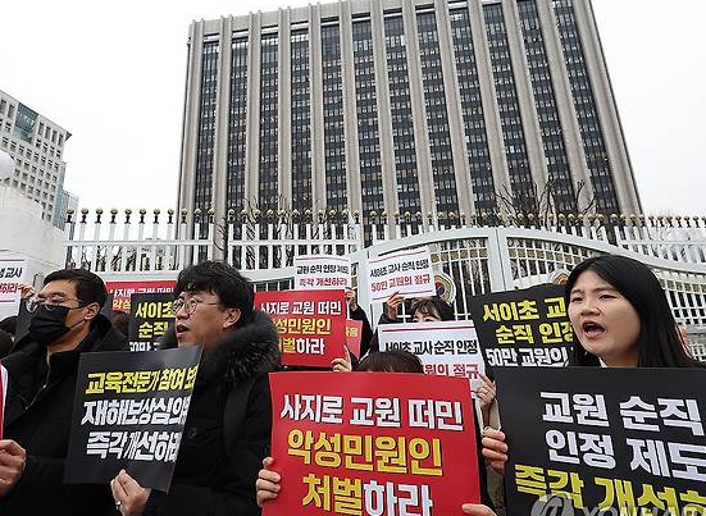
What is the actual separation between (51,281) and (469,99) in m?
61.6

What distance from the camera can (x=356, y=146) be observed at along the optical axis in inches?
2328

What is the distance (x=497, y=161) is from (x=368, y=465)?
56.9 meters

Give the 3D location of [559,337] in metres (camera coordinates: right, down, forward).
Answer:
(1.42, 0.54, 2.91)

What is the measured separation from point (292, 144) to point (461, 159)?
23.3 m

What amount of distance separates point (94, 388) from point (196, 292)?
25.6 inches

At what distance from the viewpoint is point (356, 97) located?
201 feet

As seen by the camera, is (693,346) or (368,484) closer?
(368,484)

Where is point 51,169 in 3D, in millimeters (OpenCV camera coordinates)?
(-47979, -14178, 71005)

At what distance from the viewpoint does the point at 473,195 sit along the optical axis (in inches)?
2098

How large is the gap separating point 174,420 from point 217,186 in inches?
2373

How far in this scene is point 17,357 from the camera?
2558 mm

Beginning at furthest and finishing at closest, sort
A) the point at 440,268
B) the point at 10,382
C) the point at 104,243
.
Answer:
the point at 104,243
the point at 440,268
the point at 10,382

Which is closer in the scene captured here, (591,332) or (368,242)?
(591,332)

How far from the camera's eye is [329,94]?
205 ft

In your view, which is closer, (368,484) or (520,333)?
(368,484)

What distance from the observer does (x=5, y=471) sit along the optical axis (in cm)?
192

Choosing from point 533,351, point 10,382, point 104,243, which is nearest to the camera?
point 10,382

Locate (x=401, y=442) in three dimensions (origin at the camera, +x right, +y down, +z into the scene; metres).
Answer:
(0.18, 0.67, 1.58)

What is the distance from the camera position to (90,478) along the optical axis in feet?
6.04

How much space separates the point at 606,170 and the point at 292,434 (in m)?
59.9

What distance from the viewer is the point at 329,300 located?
4202 millimetres

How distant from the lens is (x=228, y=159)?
198ft
